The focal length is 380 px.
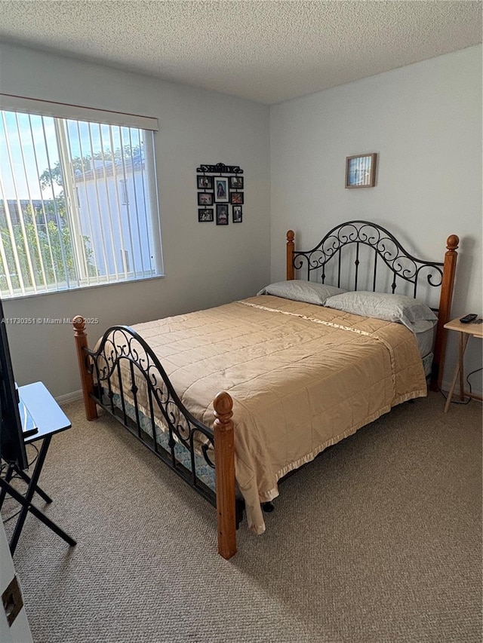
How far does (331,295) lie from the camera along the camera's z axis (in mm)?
3439

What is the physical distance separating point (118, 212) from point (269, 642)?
3.01m

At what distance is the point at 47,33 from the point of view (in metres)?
2.36

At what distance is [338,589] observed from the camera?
1.56 meters

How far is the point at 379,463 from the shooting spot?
231 centimetres

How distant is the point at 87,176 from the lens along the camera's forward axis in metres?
2.98

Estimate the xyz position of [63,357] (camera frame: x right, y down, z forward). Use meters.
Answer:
(-1.46, 0.30, 3.12)

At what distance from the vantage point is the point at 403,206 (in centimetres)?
319

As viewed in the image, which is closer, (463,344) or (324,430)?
(324,430)

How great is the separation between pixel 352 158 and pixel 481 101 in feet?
3.39

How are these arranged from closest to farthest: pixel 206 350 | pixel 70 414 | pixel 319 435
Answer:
pixel 319 435 < pixel 206 350 < pixel 70 414

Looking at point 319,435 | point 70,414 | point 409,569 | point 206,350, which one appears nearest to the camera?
point 409,569

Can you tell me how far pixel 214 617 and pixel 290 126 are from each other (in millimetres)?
4011

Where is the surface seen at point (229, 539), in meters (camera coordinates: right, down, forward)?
(-0.06, 0.97, 1.70)

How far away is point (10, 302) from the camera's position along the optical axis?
279 centimetres

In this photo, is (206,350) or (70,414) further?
(70,414)

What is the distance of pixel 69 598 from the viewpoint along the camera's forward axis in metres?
1.56

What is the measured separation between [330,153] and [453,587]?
3377 millimetres

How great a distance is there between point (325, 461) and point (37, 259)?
250 cm

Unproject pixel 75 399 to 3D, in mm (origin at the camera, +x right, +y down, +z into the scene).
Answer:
(-1392, 660, 3203)

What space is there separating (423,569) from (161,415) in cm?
143

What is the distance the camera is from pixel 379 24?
2.30m

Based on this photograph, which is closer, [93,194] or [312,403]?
[312,403]
